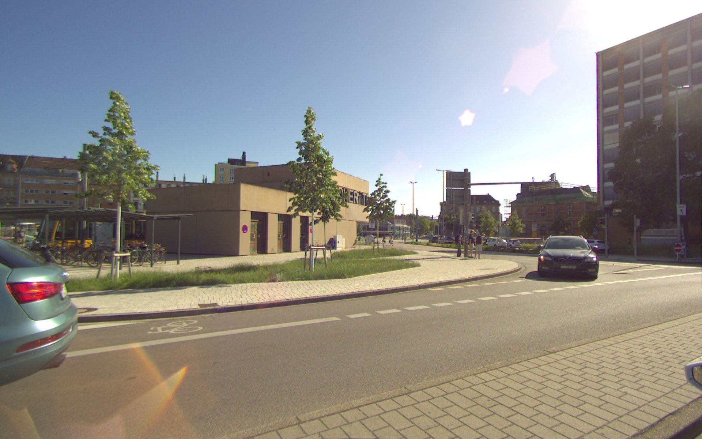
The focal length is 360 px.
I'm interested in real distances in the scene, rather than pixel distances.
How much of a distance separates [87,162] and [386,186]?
761 inches

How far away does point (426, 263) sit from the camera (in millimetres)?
17431

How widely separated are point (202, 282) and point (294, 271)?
285 centimetres

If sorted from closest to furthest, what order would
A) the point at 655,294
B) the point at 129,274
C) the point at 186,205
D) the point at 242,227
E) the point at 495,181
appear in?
1. the point at 655,294
2. the point at 129,274
3. the point at 242,227
4. the point at 186,205
5. the point at 495,181

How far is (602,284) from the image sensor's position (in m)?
10.0

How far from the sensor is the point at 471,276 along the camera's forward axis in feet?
40.0

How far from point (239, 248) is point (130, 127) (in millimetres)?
12341

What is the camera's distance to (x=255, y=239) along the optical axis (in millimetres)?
25321

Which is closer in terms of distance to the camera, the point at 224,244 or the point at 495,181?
the point at 224,244

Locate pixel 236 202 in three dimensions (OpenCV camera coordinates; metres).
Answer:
(-7.59, -1.23, 23.23)

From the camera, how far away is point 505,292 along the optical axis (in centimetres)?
884

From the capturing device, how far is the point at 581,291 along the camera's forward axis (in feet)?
29.3

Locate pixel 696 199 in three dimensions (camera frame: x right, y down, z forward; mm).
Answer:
(36423, -2293, 38275)

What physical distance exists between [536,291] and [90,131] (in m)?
13.4

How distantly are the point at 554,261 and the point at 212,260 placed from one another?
52.7 feet

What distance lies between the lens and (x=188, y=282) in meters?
10.8

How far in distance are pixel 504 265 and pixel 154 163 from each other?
13.9 m

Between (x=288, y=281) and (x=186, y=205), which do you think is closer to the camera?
(x=288, y=281)

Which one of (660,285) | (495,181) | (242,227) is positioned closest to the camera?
(660,285)

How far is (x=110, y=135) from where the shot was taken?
37.1 feet

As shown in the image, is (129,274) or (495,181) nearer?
(129,274)

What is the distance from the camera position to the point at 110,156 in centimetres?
1134

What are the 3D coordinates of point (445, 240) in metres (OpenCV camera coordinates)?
(14.18, 2.74, 55.64)
